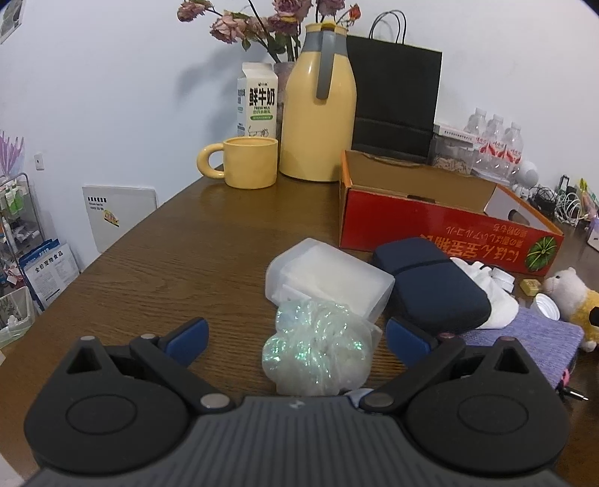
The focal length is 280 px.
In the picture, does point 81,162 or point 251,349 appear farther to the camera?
point 81,162

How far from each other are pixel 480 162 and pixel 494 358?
2.413ft

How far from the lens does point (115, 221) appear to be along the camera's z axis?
955 millimetres

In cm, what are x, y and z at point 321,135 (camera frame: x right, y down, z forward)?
(4.1, -20.2, 46.5)

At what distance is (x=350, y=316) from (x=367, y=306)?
0.121 feet

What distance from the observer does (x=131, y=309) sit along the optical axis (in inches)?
8.08

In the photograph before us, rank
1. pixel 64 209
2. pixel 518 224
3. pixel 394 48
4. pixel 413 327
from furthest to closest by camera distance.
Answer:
pixel 64 209
pixel 394 48
pixel 518 224
pixel 413 327

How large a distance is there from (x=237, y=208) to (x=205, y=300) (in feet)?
0.641

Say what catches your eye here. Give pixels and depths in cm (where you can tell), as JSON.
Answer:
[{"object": "white cloth", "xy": [493, 295]}, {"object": "translucent white box", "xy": [333, 279], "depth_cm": 20.0}, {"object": "navy pouch", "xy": [434, 284], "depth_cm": 19.8}, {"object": "purple cloth", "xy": [524, 337]}, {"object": "yellow jug", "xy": [318, 116], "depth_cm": 44.6}]

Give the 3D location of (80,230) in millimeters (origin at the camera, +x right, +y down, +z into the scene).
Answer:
(-1030, -91, 1033)

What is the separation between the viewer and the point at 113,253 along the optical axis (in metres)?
0.271

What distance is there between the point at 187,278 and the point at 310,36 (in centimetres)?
45.7

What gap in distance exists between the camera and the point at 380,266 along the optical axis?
25.4cm

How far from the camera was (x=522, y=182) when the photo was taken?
598 mm

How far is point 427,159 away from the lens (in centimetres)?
57.9

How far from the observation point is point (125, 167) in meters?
0.839

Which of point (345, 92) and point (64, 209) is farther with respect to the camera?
point (64, 209)

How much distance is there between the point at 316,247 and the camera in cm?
22.9
